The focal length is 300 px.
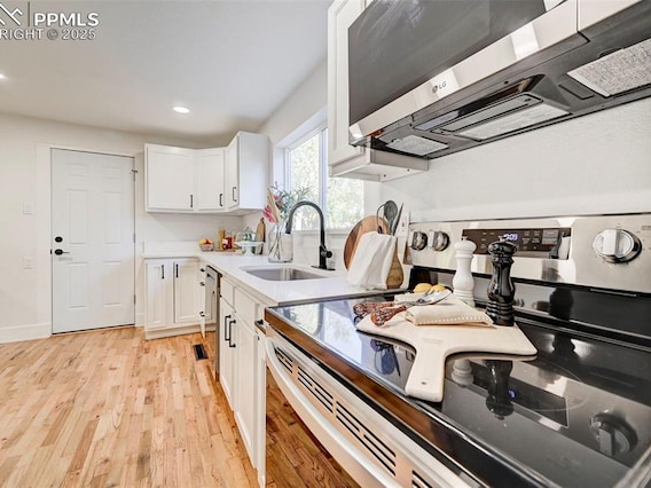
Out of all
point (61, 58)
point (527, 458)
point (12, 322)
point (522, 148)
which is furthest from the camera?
point (12, 322)

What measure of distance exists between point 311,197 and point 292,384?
197cm

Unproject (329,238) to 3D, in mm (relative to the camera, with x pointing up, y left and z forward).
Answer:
(35, -25, 2086)

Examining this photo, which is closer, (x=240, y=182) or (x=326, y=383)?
(x=326, y=383)

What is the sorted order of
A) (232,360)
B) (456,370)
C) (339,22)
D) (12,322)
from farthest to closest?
(12,322), (232,360), (339,22), (456,370)

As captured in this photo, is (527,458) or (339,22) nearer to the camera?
(527,458)

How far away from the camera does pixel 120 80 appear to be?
2.36 meters

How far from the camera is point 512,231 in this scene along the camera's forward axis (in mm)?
841

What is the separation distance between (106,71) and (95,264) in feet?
7.42

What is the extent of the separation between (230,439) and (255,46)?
2386 mm

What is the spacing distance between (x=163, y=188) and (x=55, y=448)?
2.68 m

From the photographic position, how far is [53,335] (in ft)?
10.8

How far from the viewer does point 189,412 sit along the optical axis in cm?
188

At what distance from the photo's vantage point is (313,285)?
1.30 metres

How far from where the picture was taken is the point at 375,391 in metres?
0.45

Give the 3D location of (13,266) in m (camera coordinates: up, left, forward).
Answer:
(-0.24, 3.33, 3.15)

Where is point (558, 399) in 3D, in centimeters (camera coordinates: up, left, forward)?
(-21, -31, 40)

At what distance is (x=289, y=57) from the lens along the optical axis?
2.08 meters

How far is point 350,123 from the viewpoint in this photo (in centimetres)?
114

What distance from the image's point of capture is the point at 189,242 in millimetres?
4004

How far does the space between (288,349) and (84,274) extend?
386 centimetres

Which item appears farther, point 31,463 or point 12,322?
point 12,322

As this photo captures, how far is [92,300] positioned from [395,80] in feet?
13.5
